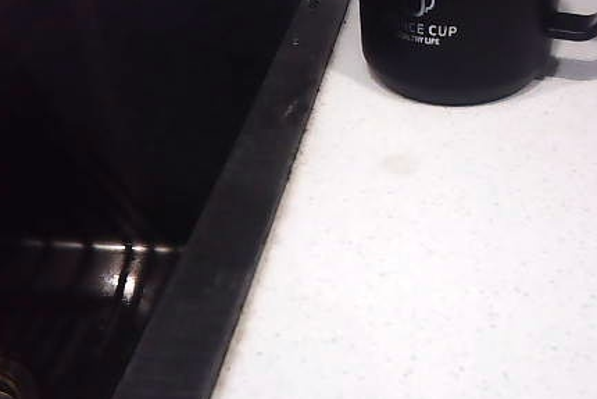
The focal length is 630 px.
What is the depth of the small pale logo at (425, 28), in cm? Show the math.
Physical span: about 2.0 cm
Opposite edges: (407, 2), (437, 46)
Span in pixels = sqrt((437 - 407)^2 + (46 - 2)^2) = 53 px
Distance = focal length * physical span / span in pixels = 630 * 2.0 / 53 = 23.8 cm
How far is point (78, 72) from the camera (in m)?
0.401
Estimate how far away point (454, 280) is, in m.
0.194
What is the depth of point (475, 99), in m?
0.264
